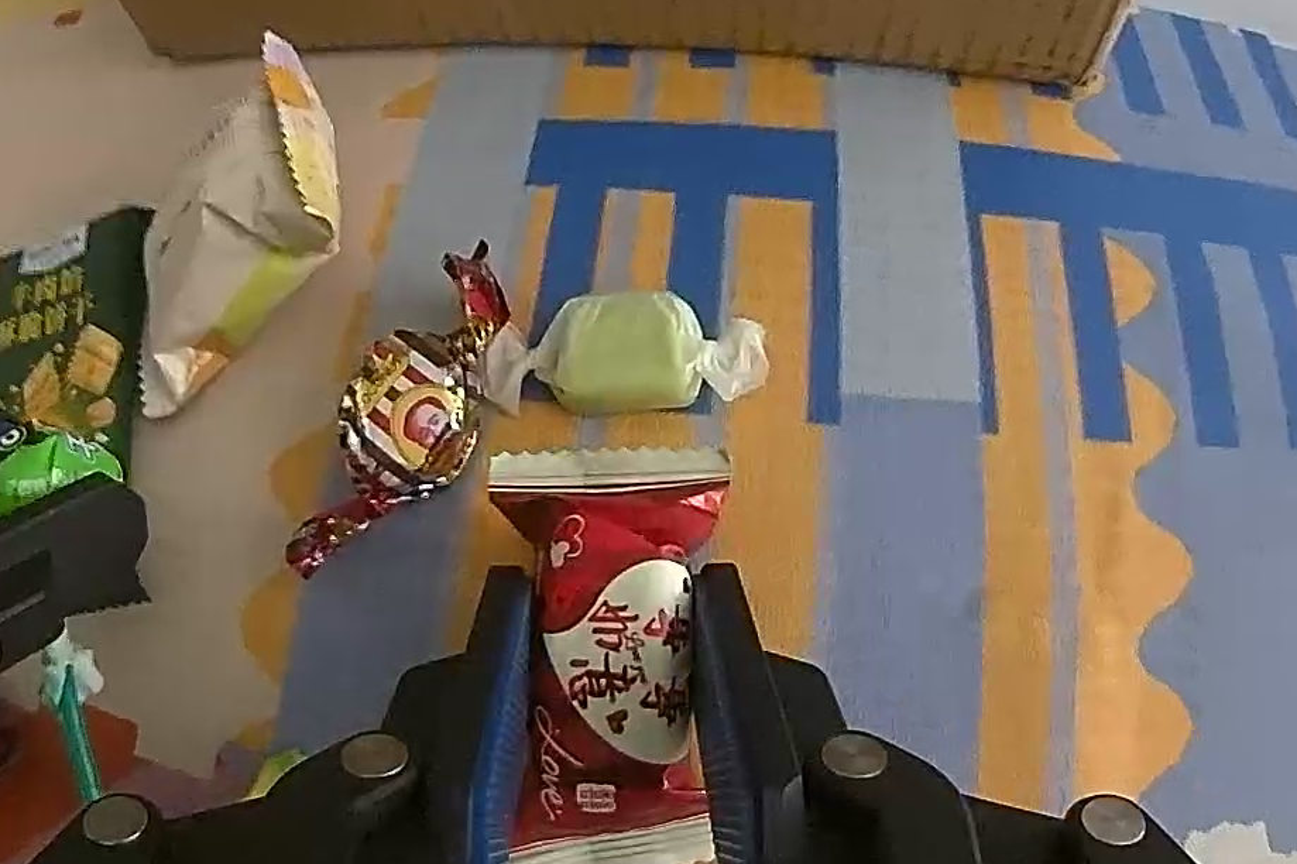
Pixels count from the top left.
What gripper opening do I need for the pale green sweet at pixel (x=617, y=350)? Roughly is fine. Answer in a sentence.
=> The width across the pale green sweet at pixel (x=617, y=350) works out to 26 millimeters.
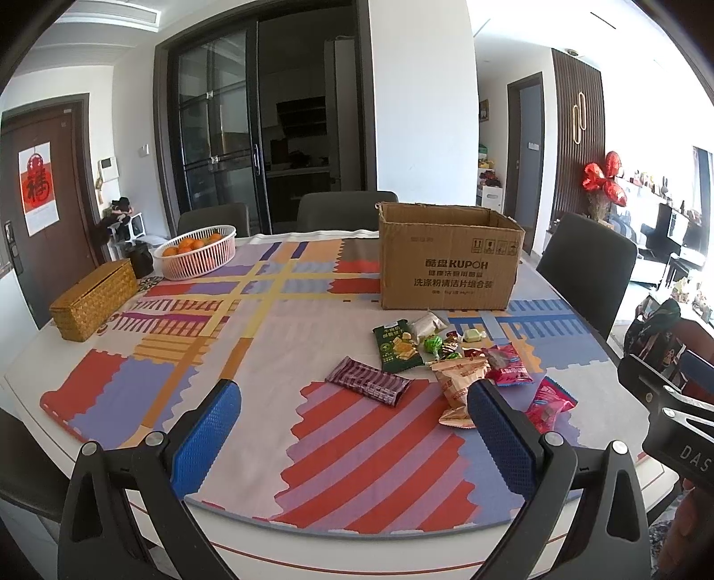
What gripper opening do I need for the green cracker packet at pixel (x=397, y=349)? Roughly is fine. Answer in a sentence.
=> The width across the green cracker packet at pixel (x=397, y=349) works out to 47 millimeters.
